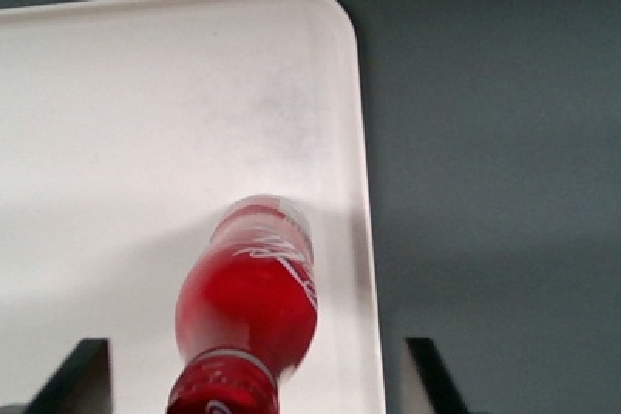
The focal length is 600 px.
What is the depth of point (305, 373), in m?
0.327
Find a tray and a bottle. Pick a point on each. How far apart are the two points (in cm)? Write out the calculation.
Tray: pixel (10, 179), depth ≈ 31.5 cm
Bottle: pixel (246, 303), depth ≈ 18.8 cm
Gap across the image ≈ 13.8 cm
Depth gap = 31.5 - 18.8 = 12.7 cm
Distance = √(gap across the image² + depth gap²) = √(13.8² + 12.7²) = 18.8 cm
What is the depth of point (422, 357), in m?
0.131
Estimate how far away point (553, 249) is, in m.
0.325
